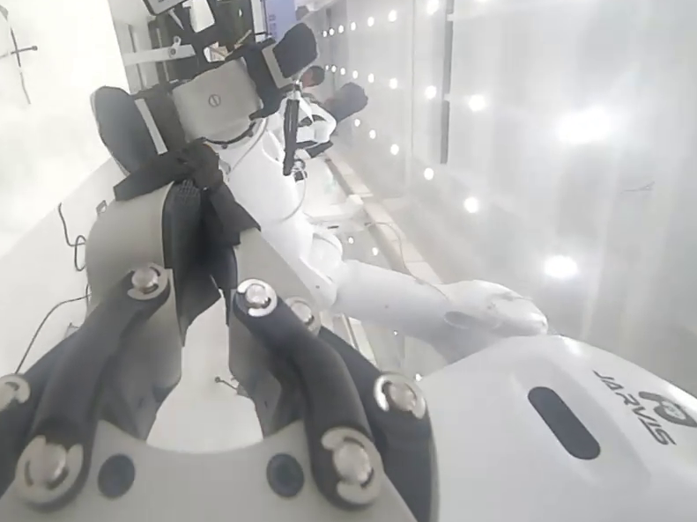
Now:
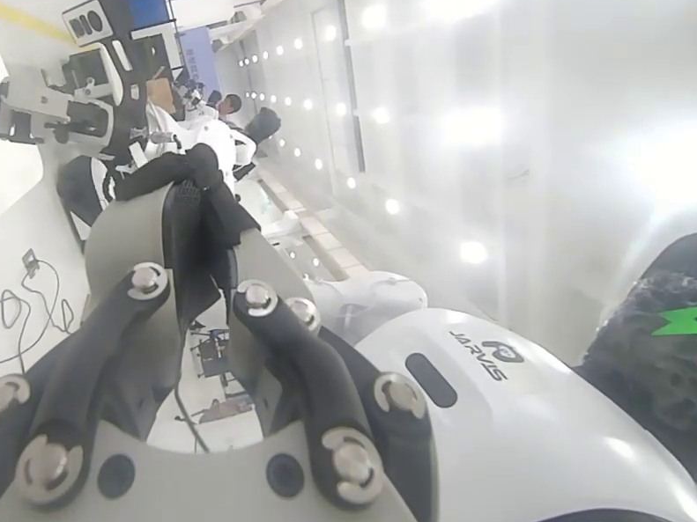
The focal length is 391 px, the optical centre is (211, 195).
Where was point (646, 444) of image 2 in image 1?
out of view
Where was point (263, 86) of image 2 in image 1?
[346, 60]
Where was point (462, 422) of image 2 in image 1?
[603, 479]
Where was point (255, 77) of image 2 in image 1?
[339, 49]
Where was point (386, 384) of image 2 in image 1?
on the gripper
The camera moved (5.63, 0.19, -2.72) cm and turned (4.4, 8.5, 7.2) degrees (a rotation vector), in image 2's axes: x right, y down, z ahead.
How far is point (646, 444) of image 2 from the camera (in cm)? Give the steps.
Match in image 1: out of view, so can't triangulate
Depth by eye ≈ 33.2 cm
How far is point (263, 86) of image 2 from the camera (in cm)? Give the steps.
Match in image 1: (346, 60)
Lens distortion: small
Corrected for the turn = (346, 60) rotated by (-4.4, -8.5, -7.2) degrees = (267, 86)
Parallax in x = 267 - 263 = 4 px, too small to triangulate
Depth by eye ≈ 764.0 cm
